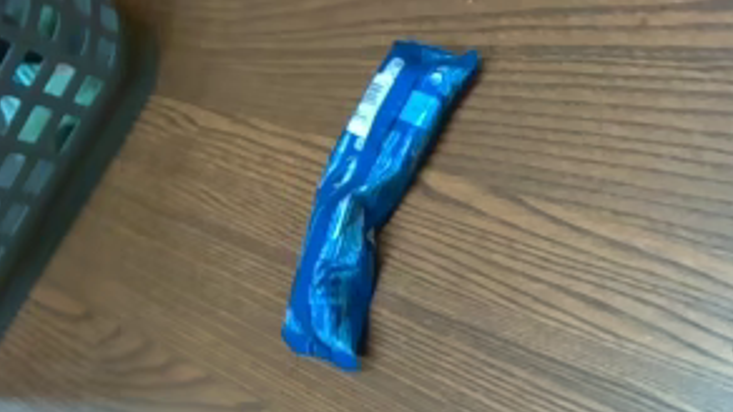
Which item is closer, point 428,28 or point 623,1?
point 623,1

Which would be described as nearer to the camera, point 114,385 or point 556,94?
point 556,94

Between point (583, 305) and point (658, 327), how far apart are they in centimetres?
3.9

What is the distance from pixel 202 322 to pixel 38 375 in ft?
0.56

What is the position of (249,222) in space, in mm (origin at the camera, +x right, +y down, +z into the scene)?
(-74, 12, 533)

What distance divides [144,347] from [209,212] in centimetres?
10.4

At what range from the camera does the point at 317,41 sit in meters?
0.54

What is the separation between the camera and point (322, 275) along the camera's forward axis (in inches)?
17.45

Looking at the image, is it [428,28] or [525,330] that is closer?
[525,330]

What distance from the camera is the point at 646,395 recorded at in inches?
14.38

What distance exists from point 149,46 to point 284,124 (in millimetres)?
157

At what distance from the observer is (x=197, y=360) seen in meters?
0.53

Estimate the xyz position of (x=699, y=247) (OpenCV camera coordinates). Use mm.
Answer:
(155, 19, 368)

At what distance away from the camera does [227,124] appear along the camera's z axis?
0.56 metres

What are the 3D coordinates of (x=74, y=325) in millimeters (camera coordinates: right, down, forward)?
(-213, 89, 611)

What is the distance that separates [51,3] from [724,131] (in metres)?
0.41

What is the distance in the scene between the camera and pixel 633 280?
15.01 inches

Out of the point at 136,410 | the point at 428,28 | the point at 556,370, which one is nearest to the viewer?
the point at 556,370

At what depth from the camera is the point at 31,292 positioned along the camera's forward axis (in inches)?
25.47

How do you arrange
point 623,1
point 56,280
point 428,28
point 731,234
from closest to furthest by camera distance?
point 731,234, point 623,1, point 428,28, point 56,280

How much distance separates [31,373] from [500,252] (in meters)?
0.39

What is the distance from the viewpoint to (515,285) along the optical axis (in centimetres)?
41.7

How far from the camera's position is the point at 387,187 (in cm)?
45.0
